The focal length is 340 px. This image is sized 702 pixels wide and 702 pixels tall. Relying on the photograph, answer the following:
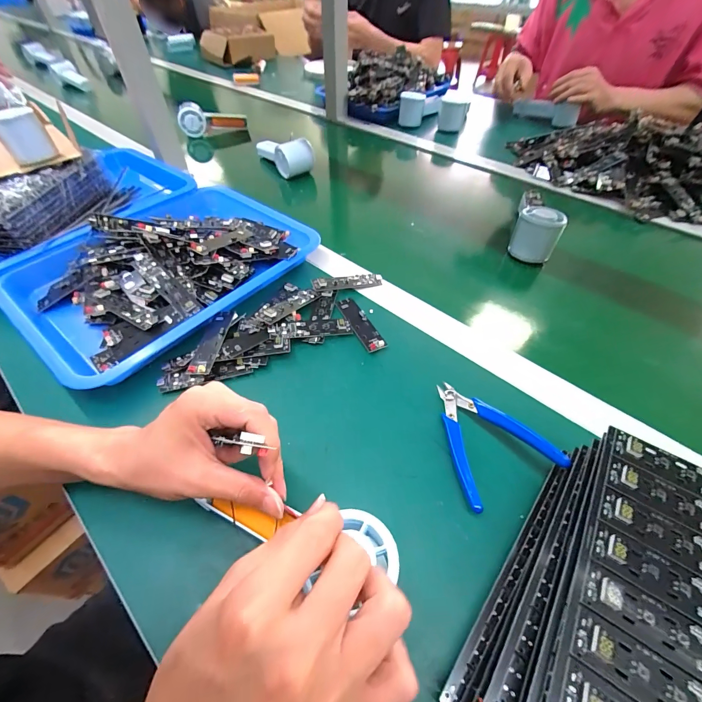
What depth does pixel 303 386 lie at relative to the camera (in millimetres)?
348

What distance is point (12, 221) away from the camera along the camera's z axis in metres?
0.441

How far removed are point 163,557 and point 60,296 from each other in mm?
349

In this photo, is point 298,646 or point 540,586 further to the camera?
point 540,586

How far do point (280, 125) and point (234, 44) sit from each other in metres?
0.494

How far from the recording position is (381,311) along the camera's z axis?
0.422 meters

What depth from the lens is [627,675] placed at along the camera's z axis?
0.165 m

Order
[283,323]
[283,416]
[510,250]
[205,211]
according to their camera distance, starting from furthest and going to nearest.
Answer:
[205,211], [510,250], [283,323], [283,416]

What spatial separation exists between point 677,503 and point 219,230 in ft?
1.750

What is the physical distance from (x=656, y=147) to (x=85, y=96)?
1600 millimetres

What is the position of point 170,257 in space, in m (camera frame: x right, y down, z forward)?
(-0.209, -0.108, 0.397)

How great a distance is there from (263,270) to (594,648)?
1.371 ft

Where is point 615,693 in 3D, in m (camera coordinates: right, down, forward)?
(0.125, 0.161, 0.161)

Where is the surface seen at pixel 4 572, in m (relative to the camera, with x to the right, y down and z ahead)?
(-0.578, 0.369, 0.571)

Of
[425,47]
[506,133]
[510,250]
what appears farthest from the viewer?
[425,47]

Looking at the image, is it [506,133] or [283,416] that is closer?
[283,416]

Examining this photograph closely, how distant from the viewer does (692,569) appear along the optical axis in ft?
0.634

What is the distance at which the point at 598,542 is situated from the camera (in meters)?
0.202

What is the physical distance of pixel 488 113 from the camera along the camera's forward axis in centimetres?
100.5

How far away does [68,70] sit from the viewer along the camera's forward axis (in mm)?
1142

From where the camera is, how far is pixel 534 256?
47.7 cm

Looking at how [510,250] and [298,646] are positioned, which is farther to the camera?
[510,250]

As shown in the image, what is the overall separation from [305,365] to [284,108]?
0.984 meters
